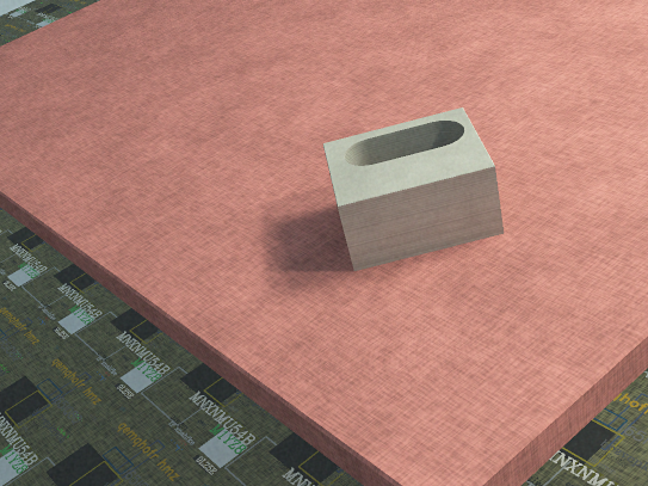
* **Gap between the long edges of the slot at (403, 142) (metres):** 0.041
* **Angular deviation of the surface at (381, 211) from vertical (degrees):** 0
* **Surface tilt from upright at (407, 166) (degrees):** 90
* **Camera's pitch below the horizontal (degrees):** 33
